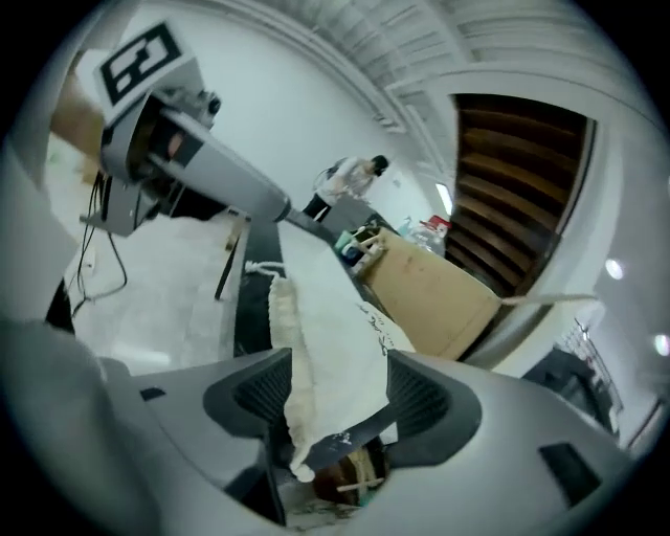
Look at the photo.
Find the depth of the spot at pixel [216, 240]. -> 146.8 cm
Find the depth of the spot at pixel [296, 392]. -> 14.4 cm
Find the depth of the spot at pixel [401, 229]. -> 130.4 cm
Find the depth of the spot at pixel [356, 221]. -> 106.7 cm
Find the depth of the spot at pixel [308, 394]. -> 14.7 cm
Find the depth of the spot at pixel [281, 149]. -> 178.1 cm
